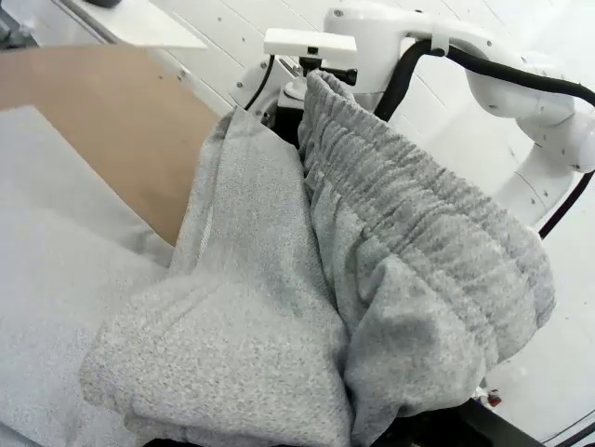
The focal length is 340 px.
Can you see whether point [60, 277] or point [460, 79] is farther from the camera? -> point [460, 79]
Which of point [311, 19] and point [21, 269] is at the front, depth-wise? -> point [21, 269]
how far is point [21, 269] from point [63, 319] in real life
Use cm. Leave out the unit. -> 5.7
dist point [311, 19] to point [66, 229]? Use cm. Leave out the unit. -> 147.6
